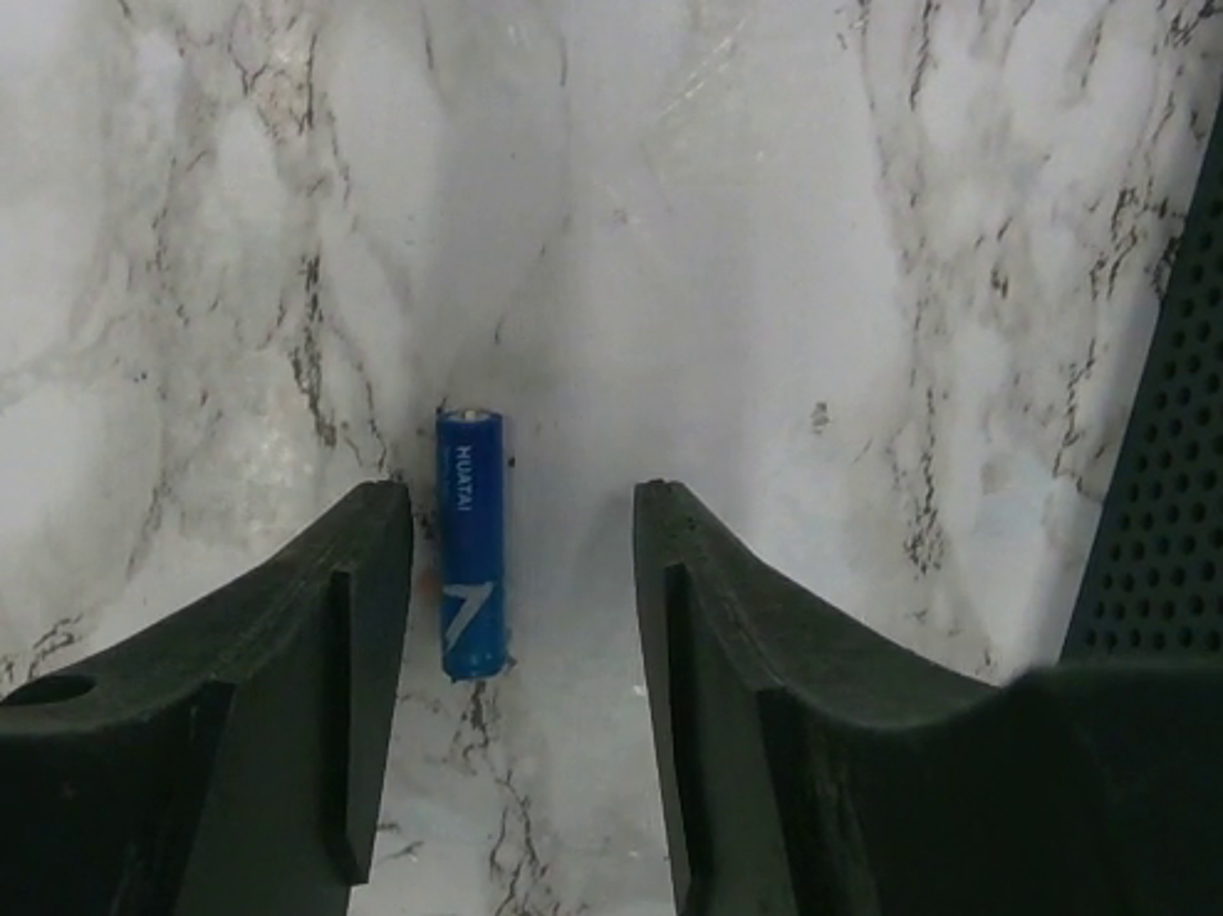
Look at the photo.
**Question:** what is distance of the blue battery at (469,436) to the camera
I need it in m.
**Answer:** Around 0.150 m.

**Question:** I'd like the real length of the blue battery at (469,436), please. I need it in m.
**Answer:** Around 0.044 m.

